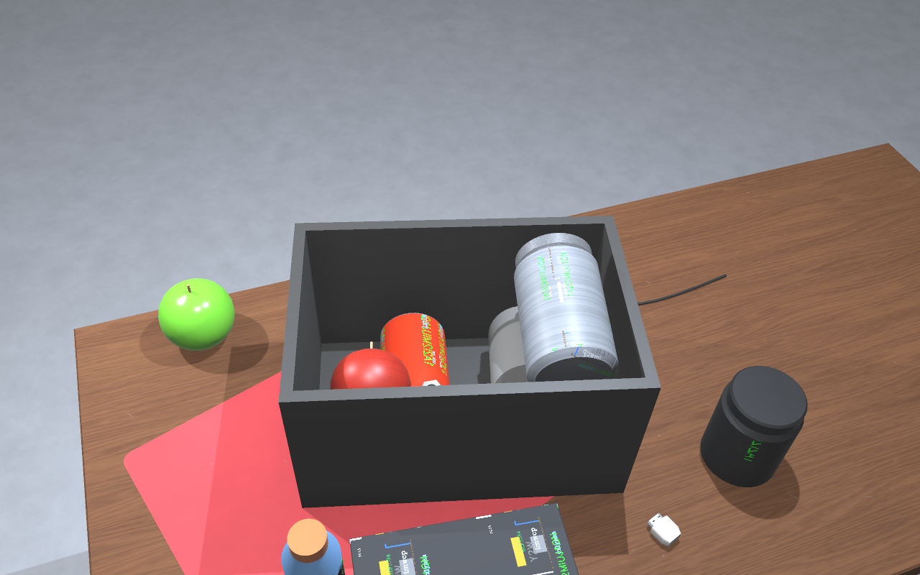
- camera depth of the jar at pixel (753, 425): 0.73 meters
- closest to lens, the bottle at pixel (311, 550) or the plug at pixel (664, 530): the bottle
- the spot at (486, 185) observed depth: 2.12 meters
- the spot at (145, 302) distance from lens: 1.83 meters
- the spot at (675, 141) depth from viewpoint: 2.27 meters
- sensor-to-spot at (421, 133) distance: 2.26 meters
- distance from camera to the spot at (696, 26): 2.67 meters
